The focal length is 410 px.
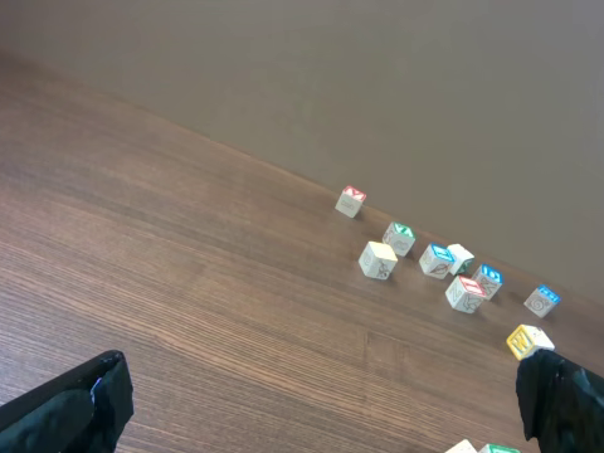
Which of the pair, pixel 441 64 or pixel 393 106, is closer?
pixel 441 64

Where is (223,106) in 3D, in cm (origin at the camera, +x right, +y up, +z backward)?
(-11.4, 17.6, -60.6)

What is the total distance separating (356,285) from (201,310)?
0.177m

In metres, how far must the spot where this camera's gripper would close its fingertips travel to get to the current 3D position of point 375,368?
0.275

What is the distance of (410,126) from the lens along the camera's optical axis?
0.572 meters

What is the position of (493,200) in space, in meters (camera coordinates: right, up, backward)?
(0.292, 0.039, -0.601)

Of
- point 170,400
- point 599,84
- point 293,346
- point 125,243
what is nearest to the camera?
point 170,400

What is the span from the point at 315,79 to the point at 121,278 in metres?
0.375

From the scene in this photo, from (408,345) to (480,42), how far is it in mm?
393

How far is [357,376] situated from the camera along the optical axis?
33.4 cm

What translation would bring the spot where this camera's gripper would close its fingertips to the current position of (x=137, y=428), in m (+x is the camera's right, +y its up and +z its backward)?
(-0.101, -0.083, -0.147)

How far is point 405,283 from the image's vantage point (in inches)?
18.97

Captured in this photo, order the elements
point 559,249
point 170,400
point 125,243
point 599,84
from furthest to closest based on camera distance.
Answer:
point 559,249 > point 599,84 > point 125,243 > point 170,400

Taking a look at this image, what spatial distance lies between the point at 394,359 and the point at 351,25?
41.5 cm

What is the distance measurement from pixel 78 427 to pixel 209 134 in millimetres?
585

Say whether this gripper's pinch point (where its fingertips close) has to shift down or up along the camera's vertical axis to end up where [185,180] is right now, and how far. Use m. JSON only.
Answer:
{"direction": "up", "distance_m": 0.089}

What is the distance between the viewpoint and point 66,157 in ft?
1.463

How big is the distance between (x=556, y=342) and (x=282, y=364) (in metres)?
0.388

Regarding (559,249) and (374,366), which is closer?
(374,366)

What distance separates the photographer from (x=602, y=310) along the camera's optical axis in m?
0.639

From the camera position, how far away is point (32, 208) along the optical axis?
36.3cm

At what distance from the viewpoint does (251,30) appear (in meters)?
0.552

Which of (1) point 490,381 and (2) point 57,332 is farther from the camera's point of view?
(1) point 490,381

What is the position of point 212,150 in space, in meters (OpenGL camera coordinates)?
(-0.127, 0.108, -0.592)

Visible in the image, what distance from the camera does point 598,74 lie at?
50.0 cm

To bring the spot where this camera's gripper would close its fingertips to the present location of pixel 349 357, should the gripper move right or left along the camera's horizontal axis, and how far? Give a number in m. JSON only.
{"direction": "right", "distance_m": 0.035}

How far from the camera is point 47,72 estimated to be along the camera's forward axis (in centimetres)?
60.7
